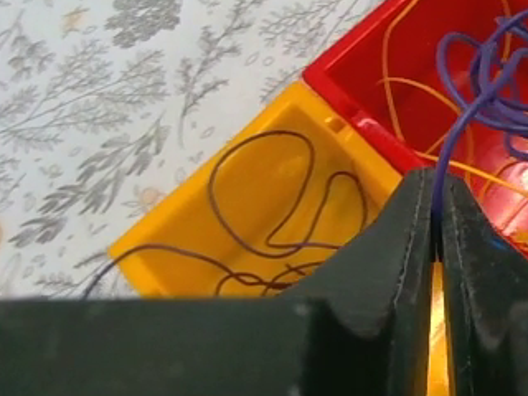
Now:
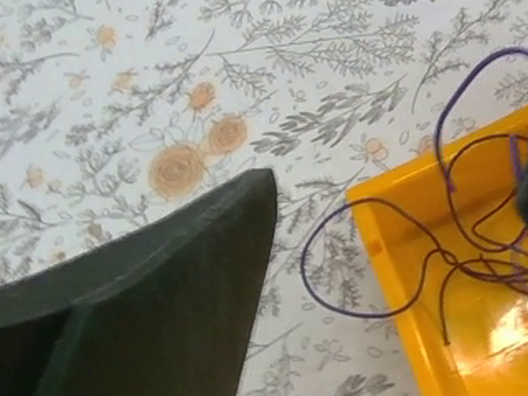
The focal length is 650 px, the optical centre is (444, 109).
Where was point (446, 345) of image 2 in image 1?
hidden
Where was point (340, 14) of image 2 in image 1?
[76, 71]
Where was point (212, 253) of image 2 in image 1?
on the gripper
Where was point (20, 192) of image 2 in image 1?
out of view
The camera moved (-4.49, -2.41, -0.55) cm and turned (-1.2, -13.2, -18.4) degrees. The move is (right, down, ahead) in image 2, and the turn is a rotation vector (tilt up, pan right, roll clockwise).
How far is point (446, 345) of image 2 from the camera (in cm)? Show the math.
Same point in image 1: hidden, so can't triangulate
Depth ≈ 35.8 cm
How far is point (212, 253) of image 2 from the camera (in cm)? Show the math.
Same point in image 1: it moves with the camera, so can't triangulate
Depth ≈ 10.7 cm
